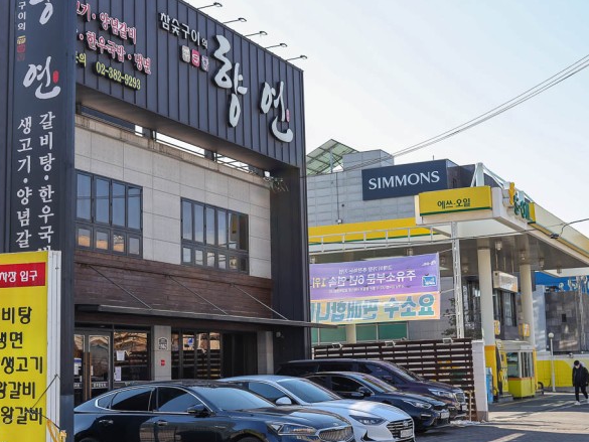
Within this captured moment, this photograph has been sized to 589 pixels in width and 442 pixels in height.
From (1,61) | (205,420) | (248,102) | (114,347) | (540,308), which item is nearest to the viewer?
(205,420)

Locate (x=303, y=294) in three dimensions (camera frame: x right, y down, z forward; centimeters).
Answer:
(27, 220, 2734)

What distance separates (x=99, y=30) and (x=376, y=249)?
18.0 metres

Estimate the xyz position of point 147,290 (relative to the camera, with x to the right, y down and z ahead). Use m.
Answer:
(-3.56, 1.68, 21.98)

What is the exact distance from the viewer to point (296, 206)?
27.9 m

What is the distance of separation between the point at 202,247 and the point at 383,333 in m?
16.2

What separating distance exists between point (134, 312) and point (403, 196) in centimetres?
4569

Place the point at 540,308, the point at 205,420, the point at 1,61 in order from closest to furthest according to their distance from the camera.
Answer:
1. the point at 205,420
2. the point at 1,61
3. the point at 540,308

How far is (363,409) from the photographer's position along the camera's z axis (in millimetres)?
15935

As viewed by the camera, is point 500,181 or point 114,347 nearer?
point 114,347

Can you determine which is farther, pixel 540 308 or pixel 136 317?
pixel 540 308

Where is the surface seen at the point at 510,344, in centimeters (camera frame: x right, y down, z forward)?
(887, 507, 3752)

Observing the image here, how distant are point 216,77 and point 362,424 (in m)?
11.8

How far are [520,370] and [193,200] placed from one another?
1923 cm

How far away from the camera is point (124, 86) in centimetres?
2044

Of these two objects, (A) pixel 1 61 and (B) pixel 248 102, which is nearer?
(A) pixel 1 61

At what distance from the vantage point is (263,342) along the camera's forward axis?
88.3ft

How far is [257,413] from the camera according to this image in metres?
13.3

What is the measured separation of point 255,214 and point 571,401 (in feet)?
51.9

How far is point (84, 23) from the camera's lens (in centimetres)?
1931

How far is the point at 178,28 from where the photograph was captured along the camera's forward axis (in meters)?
22.6

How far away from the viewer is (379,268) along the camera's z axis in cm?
3020

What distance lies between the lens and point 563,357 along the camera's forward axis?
50.7m
